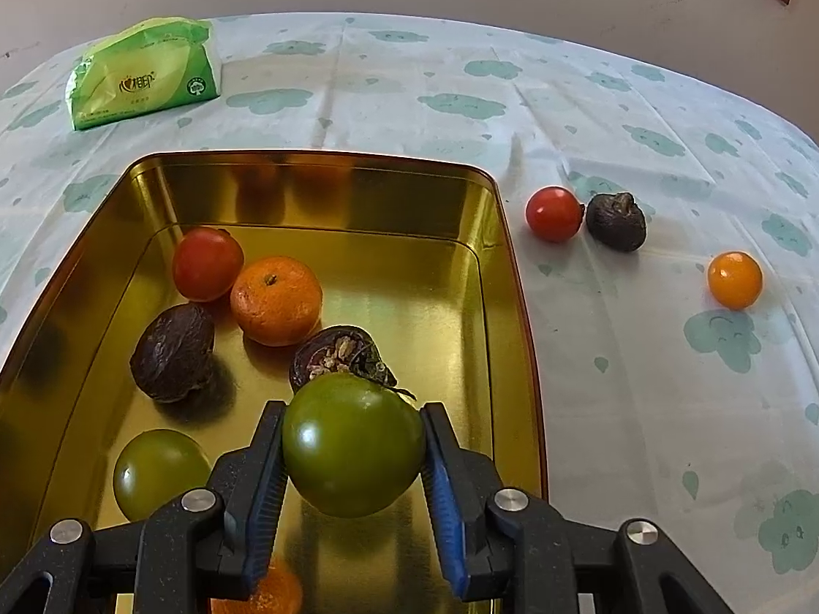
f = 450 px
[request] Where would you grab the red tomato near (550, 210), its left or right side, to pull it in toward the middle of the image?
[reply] left
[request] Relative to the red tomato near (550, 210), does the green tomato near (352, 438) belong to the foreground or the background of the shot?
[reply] the foreground
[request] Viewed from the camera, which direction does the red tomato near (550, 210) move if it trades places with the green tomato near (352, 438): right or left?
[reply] left
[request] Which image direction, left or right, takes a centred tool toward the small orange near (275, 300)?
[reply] left
